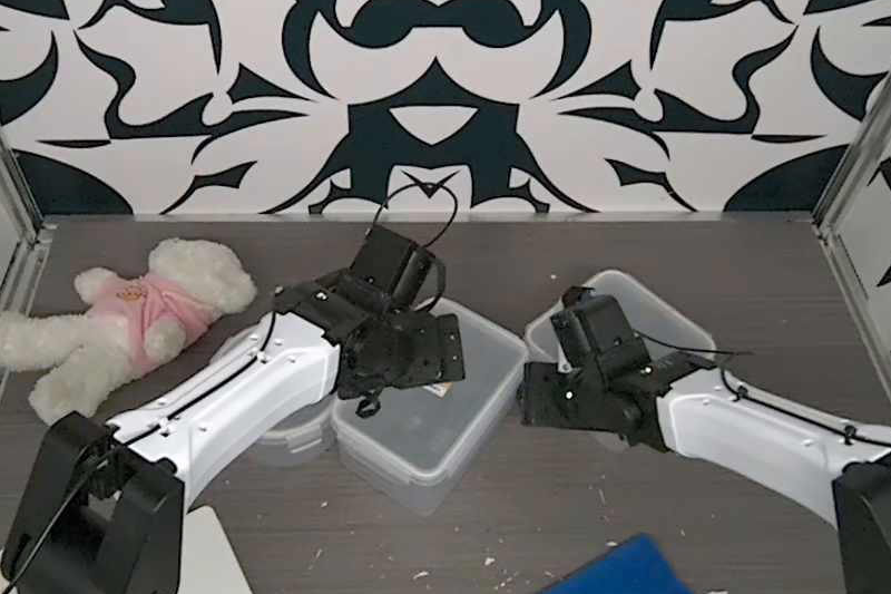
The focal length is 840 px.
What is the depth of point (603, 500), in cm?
95.3
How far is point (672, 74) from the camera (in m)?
1.10
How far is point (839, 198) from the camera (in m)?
1.22
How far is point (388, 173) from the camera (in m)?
1.21
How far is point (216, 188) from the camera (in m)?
1.22
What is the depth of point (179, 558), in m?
0.51
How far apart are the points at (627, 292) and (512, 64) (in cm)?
32.6
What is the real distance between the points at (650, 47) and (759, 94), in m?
0.17
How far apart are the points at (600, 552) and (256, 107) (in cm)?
69.4
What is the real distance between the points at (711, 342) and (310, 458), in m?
0.49
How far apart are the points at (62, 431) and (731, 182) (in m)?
1.03
